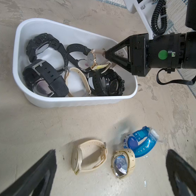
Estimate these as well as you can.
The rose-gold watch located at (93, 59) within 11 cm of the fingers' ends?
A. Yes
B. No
B
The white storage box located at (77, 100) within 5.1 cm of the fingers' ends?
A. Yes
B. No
B
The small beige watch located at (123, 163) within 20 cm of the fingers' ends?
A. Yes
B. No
A
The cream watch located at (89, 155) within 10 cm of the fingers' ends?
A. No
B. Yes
A
